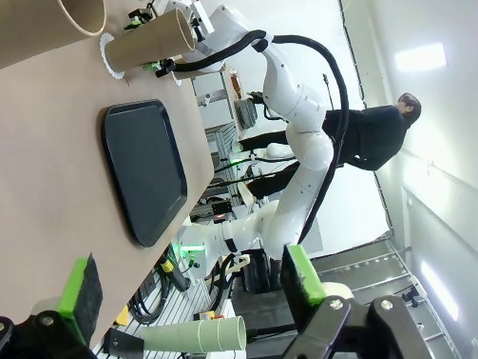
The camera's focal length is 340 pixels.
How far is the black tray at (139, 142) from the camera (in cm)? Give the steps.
Physical size ≈ 26.4 cm
Edges: (128, 104), (164, 230)
Apparent size = √((164 - 128)² + (230 - 104)²) = 131 px
Distance = focal length × physical size / apparent size = 340 × 26.4 / 131 = 68.5 cm
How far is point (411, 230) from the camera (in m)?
3.234
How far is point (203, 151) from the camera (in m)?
1.224
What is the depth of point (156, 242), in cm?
65.4
